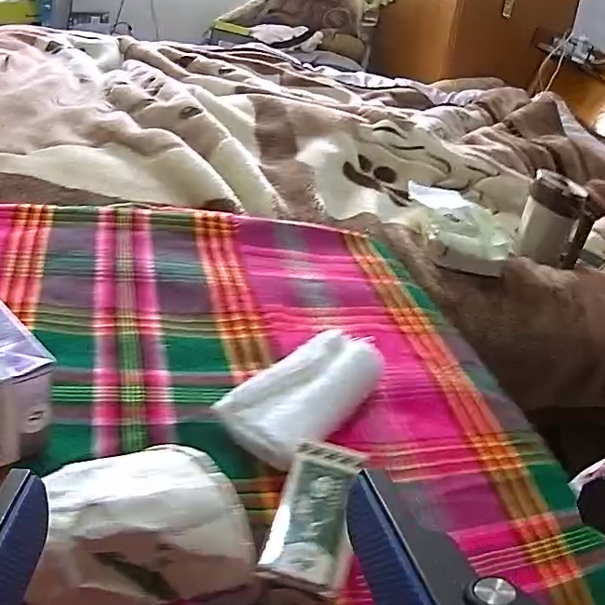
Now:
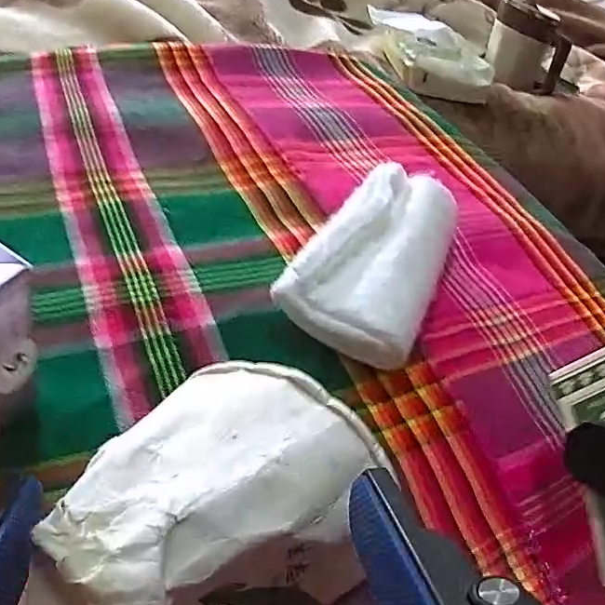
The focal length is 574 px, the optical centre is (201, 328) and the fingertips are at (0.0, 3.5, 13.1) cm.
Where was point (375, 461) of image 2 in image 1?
[231, 515]
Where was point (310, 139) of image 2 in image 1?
[293, 304]
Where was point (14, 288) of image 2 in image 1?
[44, 371]
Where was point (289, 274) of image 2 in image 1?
[227, 397]
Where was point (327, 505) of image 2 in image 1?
[187, 527]
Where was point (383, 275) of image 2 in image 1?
[293, 407]
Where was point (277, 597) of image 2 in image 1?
[148, 577]
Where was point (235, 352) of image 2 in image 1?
[181, 442]
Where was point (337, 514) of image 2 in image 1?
[196, 535]
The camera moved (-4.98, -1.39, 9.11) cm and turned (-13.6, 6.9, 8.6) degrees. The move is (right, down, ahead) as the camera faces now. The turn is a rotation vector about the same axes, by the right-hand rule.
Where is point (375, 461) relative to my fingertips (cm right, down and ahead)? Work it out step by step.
Same point in image 1: (231, 515)
Lens distortion: small
Corrected for the turn = (231, 515) rotated by (13.6, -6.9, -8.6) degrees = (178, 372)
Parallax in x = 178 - 375 = -197 px
Pixels from centre = 178 - 201 = -23 px
Depth = (focal length · move right - pixels from centre · move ahead) / parallax = (574 · (-4.98) - (-23) · 9.11) / (-197) = (-2858.52 - (-209.53)) / (-197) = -2648.99 / (-197) = 13.4 cm
Right of the camera ≈ 4.3 cm
Down from the camera ≈ 3.3 cm
Offset = (right, down, depth) - fingertips = (4.3, 3.3, 13.4) - (0.0, 3.5, 13.1) = (4.3, -0.2, 0.3) cm
Would closing now pinch that exact spot? maybe
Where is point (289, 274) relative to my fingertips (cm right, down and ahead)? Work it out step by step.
Same point in image 1: (227, 397)
Lens distortion: small
Corrected for the turn = (227, 397) rotated by (13.6, -6.9, -8.6) degrees = (157, 261)
Parallax in x = 157 - 289 = -132 px
Pixels from centre = 157 - 201 = -44 px
Depth = (focal length · move right - pixels from centre · move ahead) / parallax = (574 · (-4.98) - (-44) · 9.11) / (-132) = (-2858.52 - (-400.84)) / (-132) = -2457.68 / (-132) = 18.6 cm
Right of the camera = (x - centre x) · depth / focal length = (289 - 201) · 18.6 / 574 = 2.9 cm
Down from the camera = (y - centre y) · depth / focal length = (274 - 328) · 18.6 / 574 = -1.7 cm
Offset = (right, down, depth) - fingertips = (2.9, -1.7, 18.6) - (0.0, 3.5, 13.1) = (2.9, -5.2, 5.5) cm
Would closing now pinch that exact spot? no
